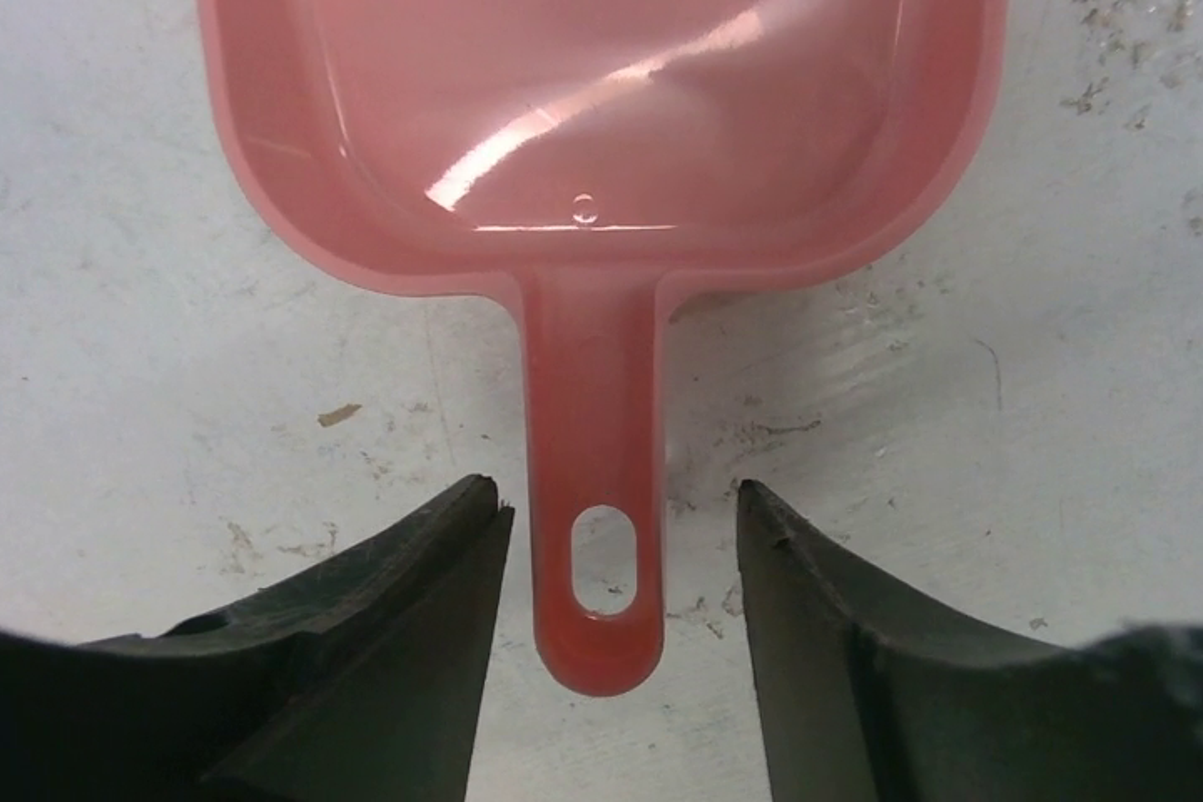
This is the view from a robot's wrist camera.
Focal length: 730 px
Operator: Tell me how wide the thin handle near x=588, y=318 is. [m] Number only.
Robot: 0.026
Operator: The thin handle near x=588, y=318 or the pink dustpan near x=583, y=159: which one is farther away from the camera?
Robot: pink dustpan
Operator: Say how far the pink dustpan near x=583, y=159 is from the thin handle near x=588, y=318. [m] Number only.
Robot: 0.042
Operator: Whats the length of the thin handle near x=588, y=318
[m] Number only.
Robot: 0.083
